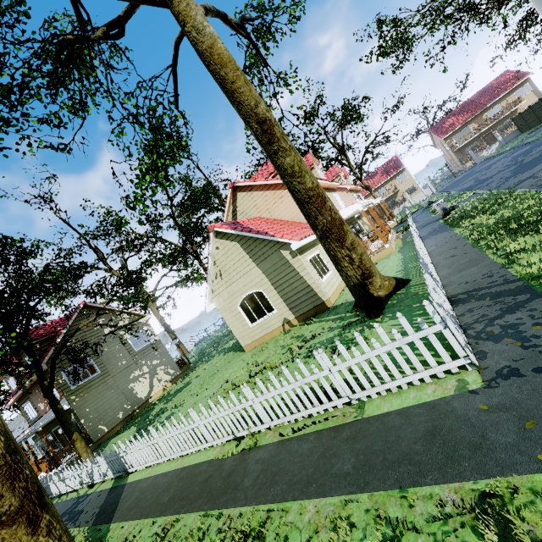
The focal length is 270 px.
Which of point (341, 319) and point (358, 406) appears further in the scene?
point (341, 319)

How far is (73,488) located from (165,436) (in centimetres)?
799

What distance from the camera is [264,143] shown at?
8.41 meters

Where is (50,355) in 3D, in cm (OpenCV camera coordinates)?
(-1472, 562, 1808)

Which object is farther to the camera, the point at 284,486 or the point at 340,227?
the point at 340,227

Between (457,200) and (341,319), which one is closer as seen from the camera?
(341,319)

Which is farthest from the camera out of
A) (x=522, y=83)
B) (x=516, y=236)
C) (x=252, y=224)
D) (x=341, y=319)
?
(x=522, y=83)

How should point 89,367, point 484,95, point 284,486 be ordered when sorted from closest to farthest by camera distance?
point 284,486, point 89,367, point 484,95

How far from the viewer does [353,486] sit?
3301 millimetres

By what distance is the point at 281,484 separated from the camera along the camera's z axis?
408cm

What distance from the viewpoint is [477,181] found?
73.2 feet

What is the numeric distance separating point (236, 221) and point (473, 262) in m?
11.6

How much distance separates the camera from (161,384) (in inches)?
895

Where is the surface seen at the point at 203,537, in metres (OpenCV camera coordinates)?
(-1.02, 4.03, 4.11)

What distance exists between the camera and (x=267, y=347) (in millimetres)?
12680

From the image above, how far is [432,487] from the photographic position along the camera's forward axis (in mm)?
2746

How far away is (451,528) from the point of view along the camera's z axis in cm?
235

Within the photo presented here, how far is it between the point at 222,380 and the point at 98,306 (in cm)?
1524

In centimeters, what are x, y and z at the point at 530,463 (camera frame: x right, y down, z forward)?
(232, 172, 242)

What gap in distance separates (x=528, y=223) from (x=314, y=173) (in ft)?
52.5

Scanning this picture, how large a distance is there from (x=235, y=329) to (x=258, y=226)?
5892mm

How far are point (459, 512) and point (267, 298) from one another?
1159 cm

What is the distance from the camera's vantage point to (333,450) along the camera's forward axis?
4.07 m
